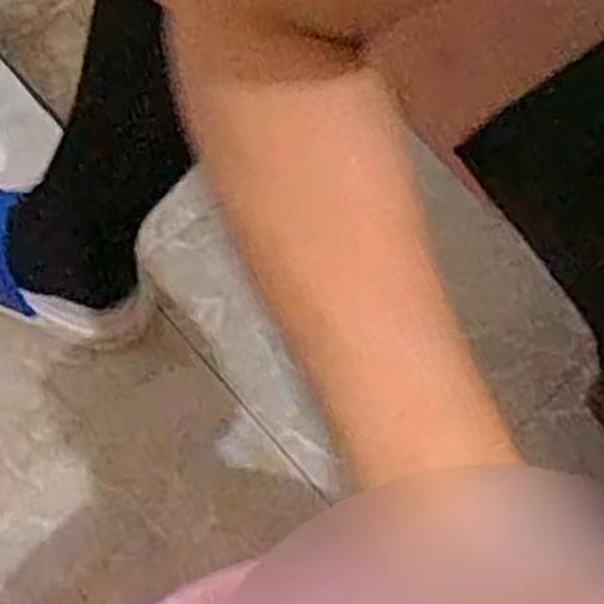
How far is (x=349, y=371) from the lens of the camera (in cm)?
33.4

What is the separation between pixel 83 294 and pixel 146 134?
0.487 feet

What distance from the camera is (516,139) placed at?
1.516 feet

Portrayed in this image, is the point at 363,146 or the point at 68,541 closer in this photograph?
the point at 363,146

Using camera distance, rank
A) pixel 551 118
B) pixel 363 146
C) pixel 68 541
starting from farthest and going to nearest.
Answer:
1. pixel 68 541
2. pixel 551 118
3. pixel 363 146

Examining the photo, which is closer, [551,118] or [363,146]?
[363,146]

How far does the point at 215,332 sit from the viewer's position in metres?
0.742

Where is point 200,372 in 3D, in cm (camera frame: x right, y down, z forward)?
(-8.1, 5.4, 72.6)

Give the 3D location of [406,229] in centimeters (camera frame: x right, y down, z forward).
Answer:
(3.6, -2.6, 32.1)

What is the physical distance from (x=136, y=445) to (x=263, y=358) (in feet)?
0.384

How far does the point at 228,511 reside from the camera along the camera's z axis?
2.248 feet

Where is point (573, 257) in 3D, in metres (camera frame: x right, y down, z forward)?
(0.137, -0.025, 0.484)

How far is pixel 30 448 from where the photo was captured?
27.63 inches

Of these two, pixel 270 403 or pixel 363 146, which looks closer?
pixel 363 146

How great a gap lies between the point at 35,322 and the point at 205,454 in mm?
168

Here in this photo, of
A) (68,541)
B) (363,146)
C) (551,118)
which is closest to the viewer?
(363,146)

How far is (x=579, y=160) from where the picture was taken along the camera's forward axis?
0.467 meters

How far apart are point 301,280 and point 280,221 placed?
23 mm

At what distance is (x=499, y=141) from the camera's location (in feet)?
1.518

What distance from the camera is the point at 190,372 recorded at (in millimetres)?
725

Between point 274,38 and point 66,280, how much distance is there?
43.0 cm

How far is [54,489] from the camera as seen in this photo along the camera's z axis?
69.2 cm
